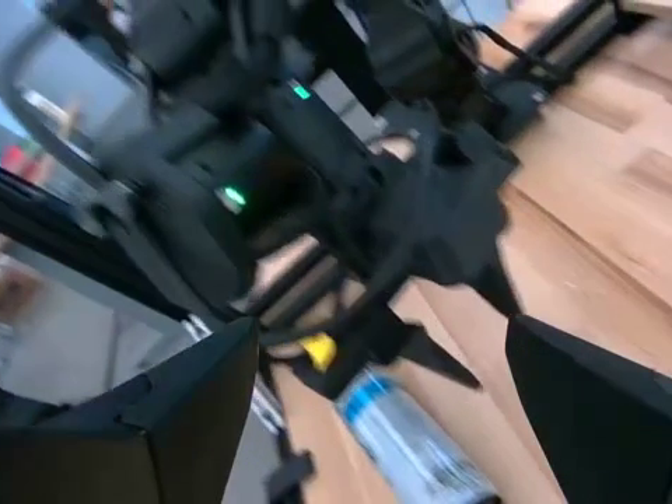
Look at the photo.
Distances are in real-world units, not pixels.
The distance from the spot at pixel (189, 303) to the spot at pixel (583, 436) is 16 centimeters.
Of the spot at pixel (640, 443) and the spot at pixel (177, 28), nearest the camera position is the spot at pixel (640, 443).
Relative to the camera, the spot at pixel (144, 356) is deeper than the spot at pixel (228, 158) by 249 centimeters.
From the lens, the spot at pixel (189, 303) is about 19 centimeters away.
In camera coordinates, the spot at pixel (583, 436) has a depth of 8 centimeters.
